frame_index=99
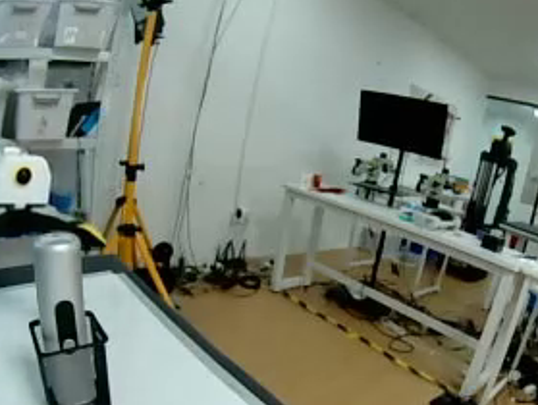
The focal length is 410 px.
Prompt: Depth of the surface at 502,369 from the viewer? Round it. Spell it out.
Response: one hundred ninety centimetres

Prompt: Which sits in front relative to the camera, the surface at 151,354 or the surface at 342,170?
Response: the surface at 151,354

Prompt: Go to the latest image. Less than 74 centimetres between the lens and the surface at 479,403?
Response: no

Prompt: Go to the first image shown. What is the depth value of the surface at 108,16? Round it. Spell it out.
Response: one hundred sixty-five centimetres

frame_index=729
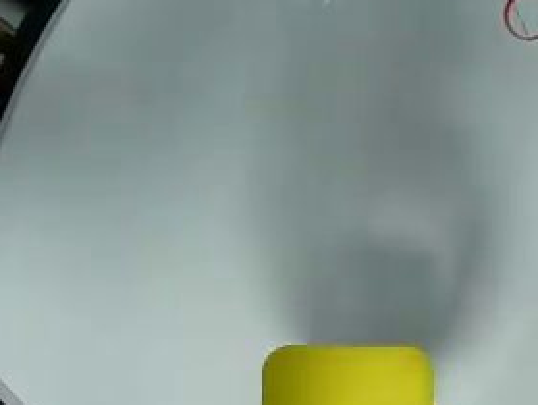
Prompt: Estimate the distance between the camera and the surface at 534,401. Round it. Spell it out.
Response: thirteen centimetres

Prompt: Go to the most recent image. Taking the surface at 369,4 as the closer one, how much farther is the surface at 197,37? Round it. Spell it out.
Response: three centimetres

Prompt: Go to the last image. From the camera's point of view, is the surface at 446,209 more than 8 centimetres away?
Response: yes

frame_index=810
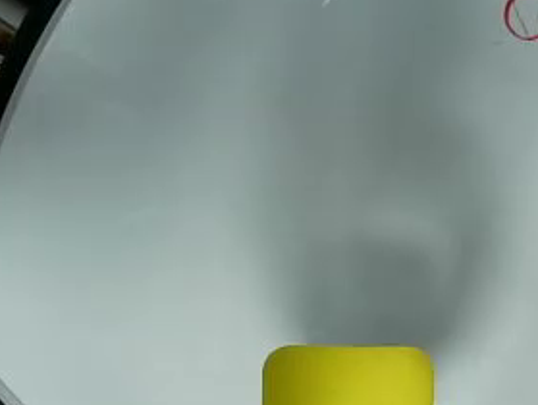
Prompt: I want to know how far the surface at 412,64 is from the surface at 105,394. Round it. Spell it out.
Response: twenty-four centimetres

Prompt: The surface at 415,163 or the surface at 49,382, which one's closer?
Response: the surface at 415,163

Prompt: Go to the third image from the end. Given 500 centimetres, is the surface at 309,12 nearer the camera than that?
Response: yes

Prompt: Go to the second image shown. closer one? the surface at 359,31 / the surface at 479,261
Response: the surface at 479,261

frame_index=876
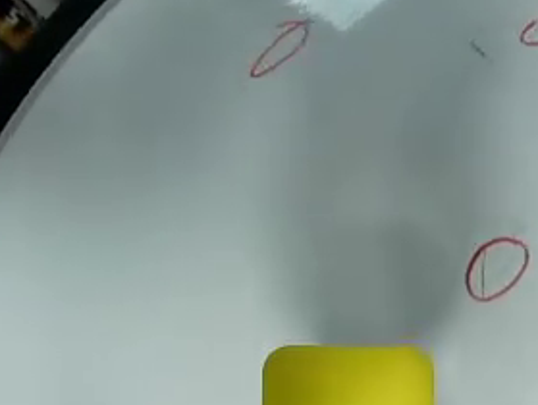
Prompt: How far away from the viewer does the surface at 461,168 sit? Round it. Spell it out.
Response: nineteen centimetres

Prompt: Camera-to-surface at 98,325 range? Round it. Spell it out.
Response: twenty-one centimetres

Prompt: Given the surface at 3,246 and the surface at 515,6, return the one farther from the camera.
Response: the surface at 3,246

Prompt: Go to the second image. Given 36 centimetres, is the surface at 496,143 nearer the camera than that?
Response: yes

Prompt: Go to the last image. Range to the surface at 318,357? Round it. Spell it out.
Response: nine centimetres

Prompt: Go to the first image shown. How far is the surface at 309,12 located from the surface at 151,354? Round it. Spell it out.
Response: three hundred twenty centimetres

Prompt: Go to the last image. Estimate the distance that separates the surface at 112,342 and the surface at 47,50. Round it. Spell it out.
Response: twenty-three centimetres

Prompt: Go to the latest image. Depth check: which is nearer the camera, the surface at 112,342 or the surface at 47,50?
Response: the surface at 112,342

